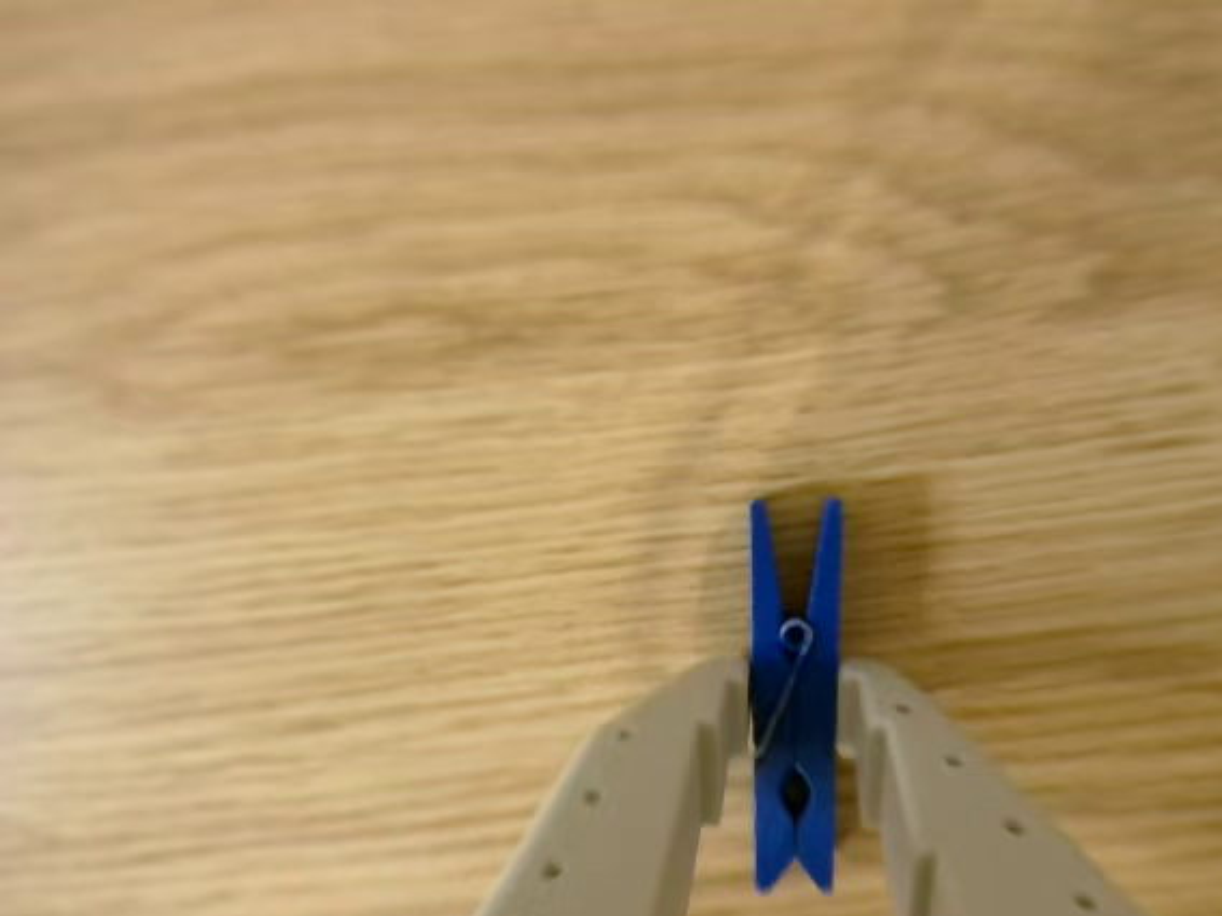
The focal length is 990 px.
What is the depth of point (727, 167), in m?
0.120
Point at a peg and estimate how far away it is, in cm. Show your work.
Location: (794, 688)
Edges: (750, 695), (837, 696)
Size in the image = √((837 - 750)² + (696 - 695)²) = 87 px
Real size ≈ 1.1 cm
Depth = focal length × real size / size in the image = 990 × 1.1 / 87 = 12.5 cm
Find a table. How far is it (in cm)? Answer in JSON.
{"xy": [324, 432], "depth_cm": 13.0}
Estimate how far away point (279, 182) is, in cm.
12.5
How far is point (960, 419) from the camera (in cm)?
12.4
